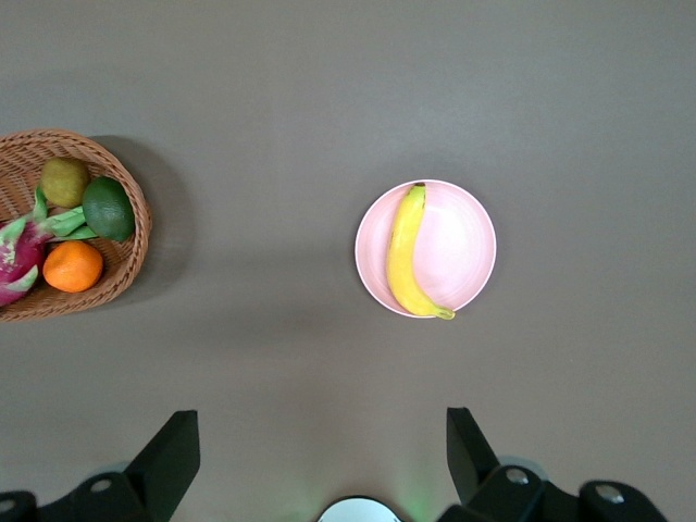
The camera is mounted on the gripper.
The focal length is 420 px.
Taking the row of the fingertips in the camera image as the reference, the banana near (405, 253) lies above it.
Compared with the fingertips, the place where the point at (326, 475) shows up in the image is lower.
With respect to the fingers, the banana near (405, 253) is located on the right.
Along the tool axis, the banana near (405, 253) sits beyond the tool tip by 42.2 cm.
